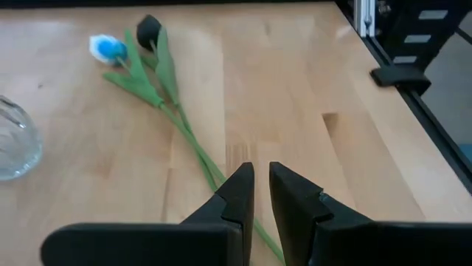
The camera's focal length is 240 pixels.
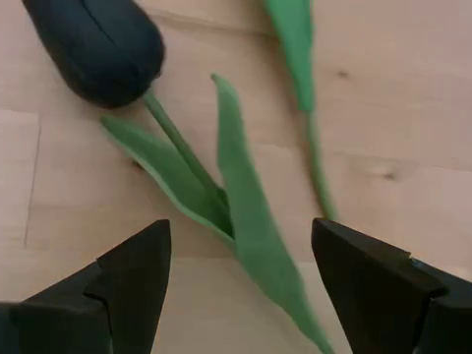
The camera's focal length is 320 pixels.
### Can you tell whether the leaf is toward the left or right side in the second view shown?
left

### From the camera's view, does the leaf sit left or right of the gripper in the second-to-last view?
left

